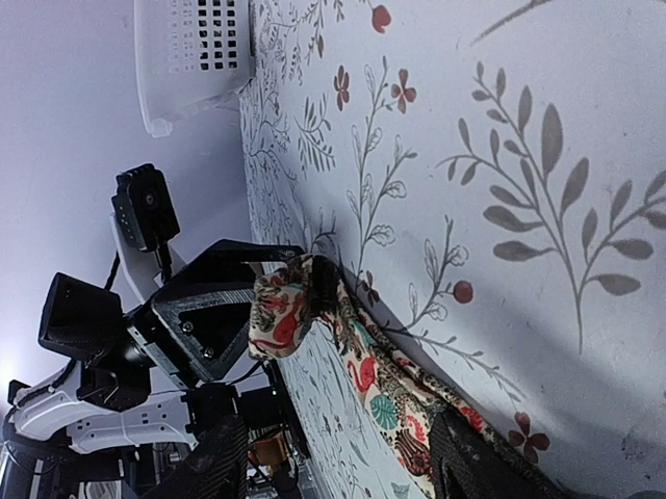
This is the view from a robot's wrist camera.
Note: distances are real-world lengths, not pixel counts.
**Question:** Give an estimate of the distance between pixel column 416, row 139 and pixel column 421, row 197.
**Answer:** 1.5 centimeters

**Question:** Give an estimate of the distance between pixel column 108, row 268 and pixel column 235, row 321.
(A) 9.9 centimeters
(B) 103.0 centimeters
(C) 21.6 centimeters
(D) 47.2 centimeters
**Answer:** D

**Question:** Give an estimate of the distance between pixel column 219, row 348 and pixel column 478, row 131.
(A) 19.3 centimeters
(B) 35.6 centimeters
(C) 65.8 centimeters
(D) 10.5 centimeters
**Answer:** A

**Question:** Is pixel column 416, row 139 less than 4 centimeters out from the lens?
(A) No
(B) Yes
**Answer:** A

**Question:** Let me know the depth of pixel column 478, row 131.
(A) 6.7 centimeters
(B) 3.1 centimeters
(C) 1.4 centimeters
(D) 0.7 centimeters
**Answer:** A

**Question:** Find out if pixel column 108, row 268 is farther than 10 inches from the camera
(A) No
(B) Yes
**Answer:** B

